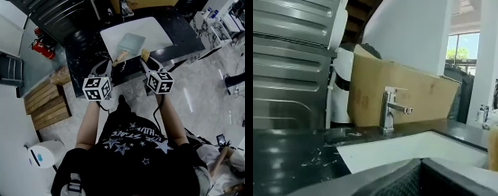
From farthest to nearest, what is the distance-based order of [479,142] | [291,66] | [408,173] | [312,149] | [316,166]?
[291,66], [479,142], [312,149], [316,166], [408,173]

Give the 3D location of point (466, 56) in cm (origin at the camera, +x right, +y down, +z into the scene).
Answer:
(279.4, -132.3, 351.4)

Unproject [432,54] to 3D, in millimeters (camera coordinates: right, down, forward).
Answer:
(486, -387, 1072)

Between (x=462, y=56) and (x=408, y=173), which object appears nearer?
(x=408, y=173)

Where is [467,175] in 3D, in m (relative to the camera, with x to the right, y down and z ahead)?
(0.052, 0.049, 0.063)

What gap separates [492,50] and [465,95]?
2.311ft

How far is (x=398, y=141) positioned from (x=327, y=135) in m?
0.253

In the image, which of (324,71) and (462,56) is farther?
(462,56)

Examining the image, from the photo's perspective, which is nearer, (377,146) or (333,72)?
(377,146)

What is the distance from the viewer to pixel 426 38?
1.139 meters

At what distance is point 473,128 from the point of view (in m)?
0.646

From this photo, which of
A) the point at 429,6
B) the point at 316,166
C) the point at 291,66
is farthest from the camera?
the point at 429,6

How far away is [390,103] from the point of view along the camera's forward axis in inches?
20.15

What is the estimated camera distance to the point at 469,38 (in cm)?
338.1

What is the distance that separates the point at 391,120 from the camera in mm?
541

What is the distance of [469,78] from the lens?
5.011ft

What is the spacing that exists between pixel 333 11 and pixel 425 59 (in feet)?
2.784

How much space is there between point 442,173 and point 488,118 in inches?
64.31

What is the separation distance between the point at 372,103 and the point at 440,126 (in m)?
0.373

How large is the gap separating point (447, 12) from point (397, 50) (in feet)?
2.241

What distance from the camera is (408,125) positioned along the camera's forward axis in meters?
0.627

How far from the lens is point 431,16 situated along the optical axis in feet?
3.602

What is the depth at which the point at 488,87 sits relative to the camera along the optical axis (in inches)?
49.76
